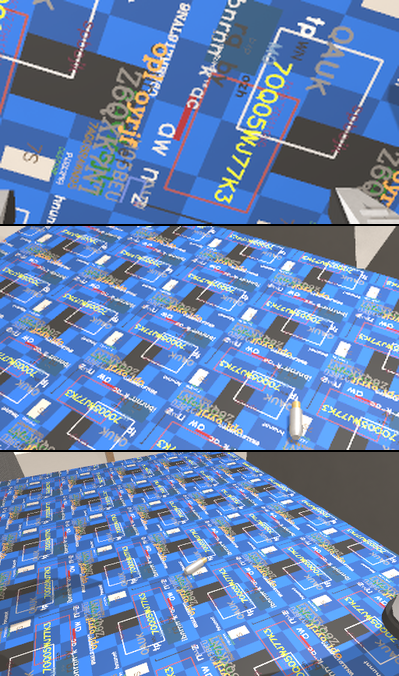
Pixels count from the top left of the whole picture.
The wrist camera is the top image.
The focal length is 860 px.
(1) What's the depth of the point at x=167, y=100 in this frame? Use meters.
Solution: Close to 0.472 m.
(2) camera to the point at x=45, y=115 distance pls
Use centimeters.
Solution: 47.2 cm from the camera.
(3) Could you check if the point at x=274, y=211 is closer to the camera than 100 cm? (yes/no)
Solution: Yes
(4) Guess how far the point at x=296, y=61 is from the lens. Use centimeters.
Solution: Around 46.6 cm.
